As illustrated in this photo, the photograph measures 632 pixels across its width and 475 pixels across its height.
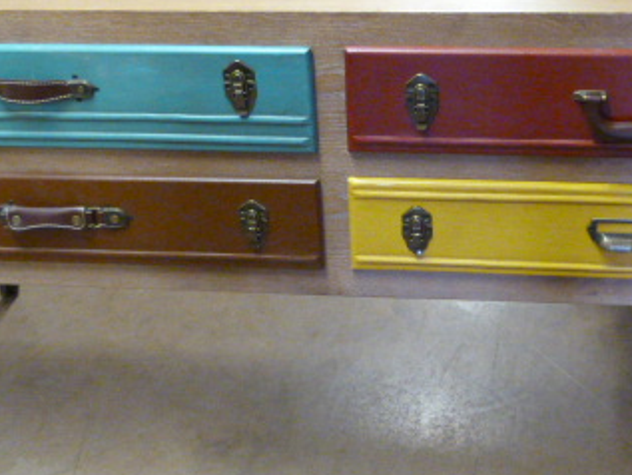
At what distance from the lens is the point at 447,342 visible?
175 cm

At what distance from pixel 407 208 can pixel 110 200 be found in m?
0.38

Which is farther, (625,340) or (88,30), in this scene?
(625,340)

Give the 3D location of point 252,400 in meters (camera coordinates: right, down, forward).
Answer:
(-0.11, 0.28, 1.63)

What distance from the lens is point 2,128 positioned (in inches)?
46.5

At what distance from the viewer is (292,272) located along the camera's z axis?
1.25m

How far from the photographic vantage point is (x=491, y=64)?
103 cm

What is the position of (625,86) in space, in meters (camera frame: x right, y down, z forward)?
(0.35, -0.17, 1.01)

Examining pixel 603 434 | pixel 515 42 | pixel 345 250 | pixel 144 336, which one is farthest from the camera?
pixel 144 336

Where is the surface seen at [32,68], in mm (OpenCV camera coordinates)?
(-336, -201, 1126)

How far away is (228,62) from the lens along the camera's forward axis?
1.08m

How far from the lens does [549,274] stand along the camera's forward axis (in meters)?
1.17

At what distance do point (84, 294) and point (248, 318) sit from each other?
366mm

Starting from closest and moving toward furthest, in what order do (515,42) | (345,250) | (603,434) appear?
(515,42)
(345,250)
(603,434)

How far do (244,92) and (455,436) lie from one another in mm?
720

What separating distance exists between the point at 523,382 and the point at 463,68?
30.2 inches

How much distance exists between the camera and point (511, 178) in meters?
1.11

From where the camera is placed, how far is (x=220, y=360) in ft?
5.71

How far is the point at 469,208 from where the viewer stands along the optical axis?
3.74ft

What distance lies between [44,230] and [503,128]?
615 mm

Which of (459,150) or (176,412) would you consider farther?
(176,412)

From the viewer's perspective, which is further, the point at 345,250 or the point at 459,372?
the point at 459,372

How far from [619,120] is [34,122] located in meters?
0.70
